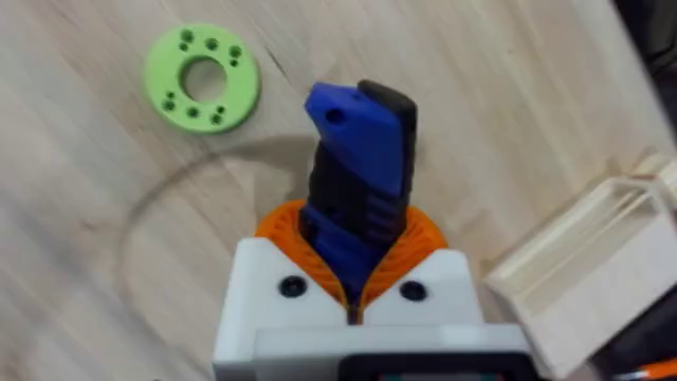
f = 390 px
Question: I want the one farther from the camera, the surface at (36, 107) or the surface at (476, 228).
Answer: surface at (476, 228)

Question: Checking: how far is the surface at (103, 181) from my camera right now, in inches? Just the number.
Answer: 12.8

Question: Depth ordering question: the surface at (30, 18) in front of the wooden box at (592, 270) relative to the camera? True or false?
Answer: True

Question: From the viewpoint of this shot, is the surface at (528, 96) under 30 in away? True or false?
Answer: True

Question: distance camera the surface at (378, 233)
(in inches) Just the number.
Answer: 6.1

